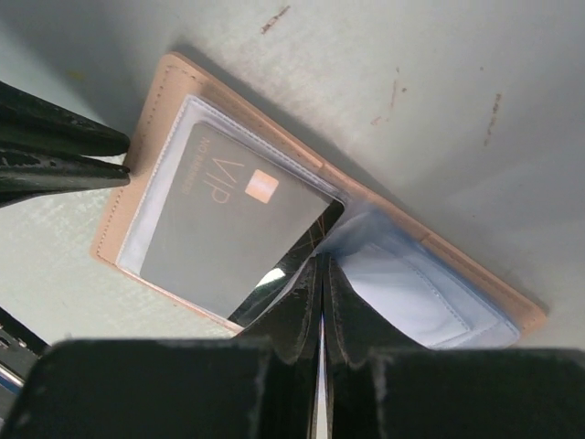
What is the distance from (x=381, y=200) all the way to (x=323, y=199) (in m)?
0.020

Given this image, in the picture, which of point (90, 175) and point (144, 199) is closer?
point (90, 175)

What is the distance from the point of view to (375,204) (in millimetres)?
133

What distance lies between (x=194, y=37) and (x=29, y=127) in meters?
0.053

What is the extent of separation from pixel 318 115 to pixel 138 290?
0.131 m

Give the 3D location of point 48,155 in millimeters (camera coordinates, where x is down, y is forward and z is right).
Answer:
(-18, 116, -68)

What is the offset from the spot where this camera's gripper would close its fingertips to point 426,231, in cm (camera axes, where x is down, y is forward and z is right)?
(-1.3, -1.6, 3.5)

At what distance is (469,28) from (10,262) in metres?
0.235

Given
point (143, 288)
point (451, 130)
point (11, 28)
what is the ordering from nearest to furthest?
1. point (451, 130)
2. point (11, 28)
3. point (143, 288)

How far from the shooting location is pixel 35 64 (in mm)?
140

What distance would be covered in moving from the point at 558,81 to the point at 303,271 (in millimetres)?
89

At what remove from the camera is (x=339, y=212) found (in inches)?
5.28

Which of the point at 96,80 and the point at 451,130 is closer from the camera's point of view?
the point at 451,130

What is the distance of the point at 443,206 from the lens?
126 millimetres

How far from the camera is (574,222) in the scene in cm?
11.6

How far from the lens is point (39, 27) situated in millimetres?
132

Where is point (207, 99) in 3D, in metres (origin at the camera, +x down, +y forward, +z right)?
(-0.038, 0.126, -0.026)

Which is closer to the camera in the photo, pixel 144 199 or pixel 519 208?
pixel 519 208

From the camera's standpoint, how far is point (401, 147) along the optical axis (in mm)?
119

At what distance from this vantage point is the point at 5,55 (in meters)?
0.142

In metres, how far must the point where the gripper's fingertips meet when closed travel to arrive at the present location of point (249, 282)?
0.031

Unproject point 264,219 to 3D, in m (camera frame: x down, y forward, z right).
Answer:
(0.000, 0.140, -0.009)

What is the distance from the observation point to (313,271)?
126mm

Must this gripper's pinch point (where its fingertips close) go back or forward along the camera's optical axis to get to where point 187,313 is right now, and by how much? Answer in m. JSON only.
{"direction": "forward", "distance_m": 0.049}

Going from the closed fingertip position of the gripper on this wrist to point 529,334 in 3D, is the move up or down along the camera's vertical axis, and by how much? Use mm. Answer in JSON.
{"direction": "down", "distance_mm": 28}

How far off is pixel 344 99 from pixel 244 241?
0.063m

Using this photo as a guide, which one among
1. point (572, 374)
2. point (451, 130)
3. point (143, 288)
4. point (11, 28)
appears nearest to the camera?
point (572, 374)
